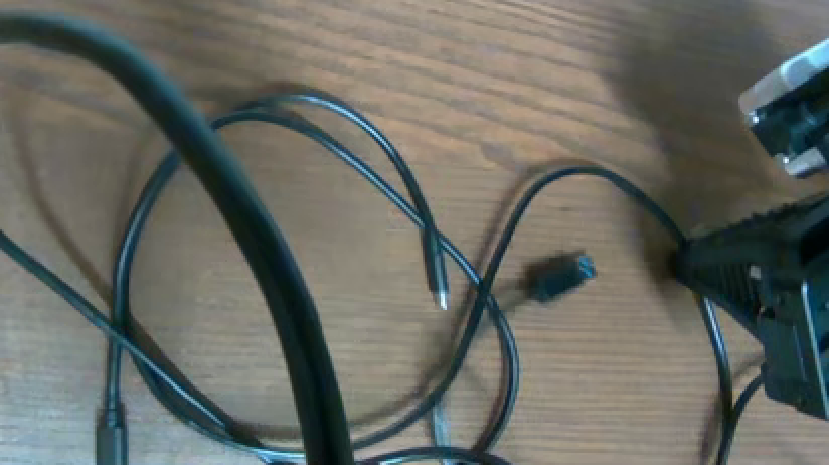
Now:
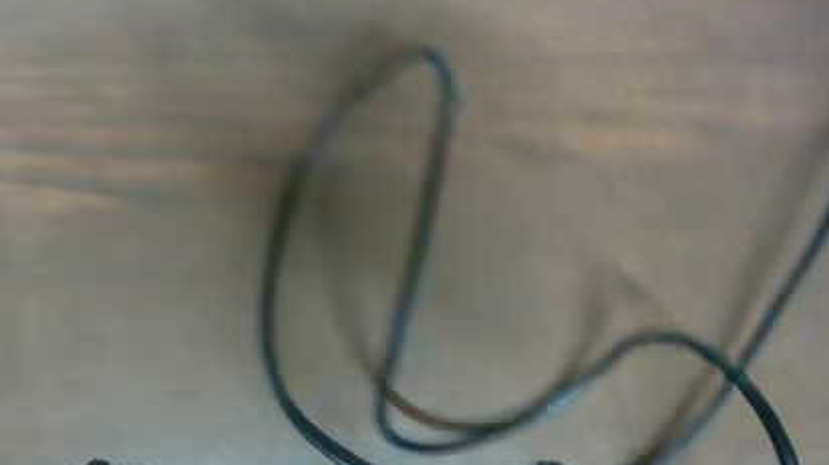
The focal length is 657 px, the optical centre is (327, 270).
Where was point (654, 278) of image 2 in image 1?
[588, 292]
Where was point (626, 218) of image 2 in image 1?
[575, 236]
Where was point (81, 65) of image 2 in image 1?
out of view
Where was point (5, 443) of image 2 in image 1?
out of view
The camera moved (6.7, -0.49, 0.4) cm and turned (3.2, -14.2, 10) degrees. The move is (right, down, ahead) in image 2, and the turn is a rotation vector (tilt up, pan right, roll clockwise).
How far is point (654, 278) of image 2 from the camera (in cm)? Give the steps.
In image 1: (588, 292)
Lens distortion: small
With the camera's turn undone = (588, 292) rotated by (-3.2, 14.2, -10) degrees = (805, 267)
Disparity in x = 805 - 654 = 151 px
Pixels from centre = 805 - 327 = 478 px
Depth = (focal length · move right - pixels from centre · move ahead) / disparity = (657 · 6.7 - 478 · 0.4) / 151 = (4401.9 - 191.2) / 151 = 4210.7 / 151 = 27.9 cm
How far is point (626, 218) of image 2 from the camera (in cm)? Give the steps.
In image 1: (575, 236)
Lens distortion: small
With the camera's turn undone = (575, 236) rotated by (-3.2, 14.2, -10) degrees = (774, 207)
Disparity in x = 774 - 626 = 148 px
Pixels from centre = 774 - 327 = 447 px
Depth = (focal length · move right - pixels from centre · move ahead) / disparity = (657 · 6.7 - 447 · 0.4) / 148 = (4401.9 - 178.8) / 148 = 4223.1 / 148 = 28.5 cm
